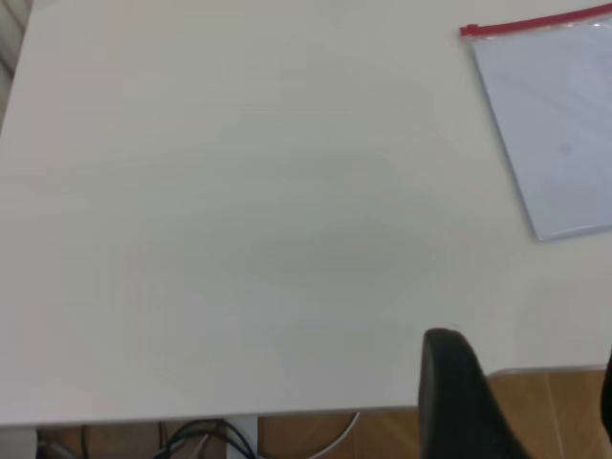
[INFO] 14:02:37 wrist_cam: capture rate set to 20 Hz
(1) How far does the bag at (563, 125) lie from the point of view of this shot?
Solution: 21.3 in
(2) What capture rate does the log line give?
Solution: 20 Hz
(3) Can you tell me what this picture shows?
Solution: A mostly bare white tabletop seen from above, with a clear pouch with a red zip edge at the right, dark gripper fingers at the lower right, and cables on the brown floor below.
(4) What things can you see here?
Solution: A white table, a clear pouch with a red zip edge, dark gripper fingers, some cables and a brown floor.
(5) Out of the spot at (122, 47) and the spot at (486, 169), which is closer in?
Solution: the spot at (486, 169)
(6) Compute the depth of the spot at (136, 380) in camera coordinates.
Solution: 18.4 in
